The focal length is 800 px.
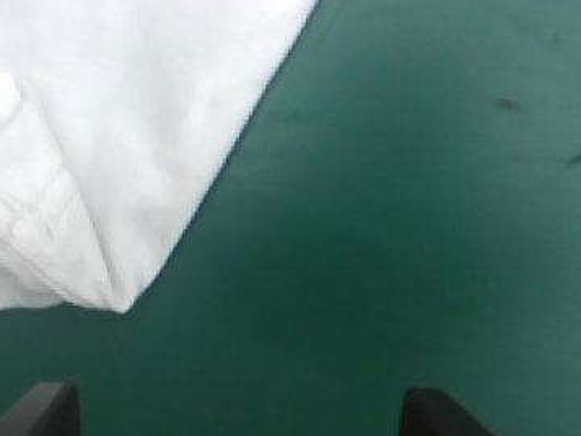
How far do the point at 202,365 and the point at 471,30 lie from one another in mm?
94

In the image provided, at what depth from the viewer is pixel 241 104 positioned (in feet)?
0.568

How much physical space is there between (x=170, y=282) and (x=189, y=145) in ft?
0.107

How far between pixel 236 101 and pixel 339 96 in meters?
0.022

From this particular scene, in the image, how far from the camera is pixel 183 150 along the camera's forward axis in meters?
0.175

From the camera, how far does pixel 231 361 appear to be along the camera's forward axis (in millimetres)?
186

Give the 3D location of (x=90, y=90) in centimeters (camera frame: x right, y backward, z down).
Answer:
(-4.4, -17.6, -2.8)

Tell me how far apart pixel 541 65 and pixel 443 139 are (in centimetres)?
2.3

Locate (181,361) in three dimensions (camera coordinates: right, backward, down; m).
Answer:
(-0.026, -0.187, 0.034)

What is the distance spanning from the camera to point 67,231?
0.589ft

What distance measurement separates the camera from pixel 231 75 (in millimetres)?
172

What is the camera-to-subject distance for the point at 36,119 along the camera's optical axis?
0.176 m

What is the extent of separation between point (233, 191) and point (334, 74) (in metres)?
0.033

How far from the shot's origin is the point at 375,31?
6.64 inches

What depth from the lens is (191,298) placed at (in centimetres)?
18.4

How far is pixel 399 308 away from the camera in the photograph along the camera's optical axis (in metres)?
0.179

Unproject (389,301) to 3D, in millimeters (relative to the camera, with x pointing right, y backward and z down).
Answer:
(22, -179, 18)

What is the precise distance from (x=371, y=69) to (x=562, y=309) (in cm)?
6.5
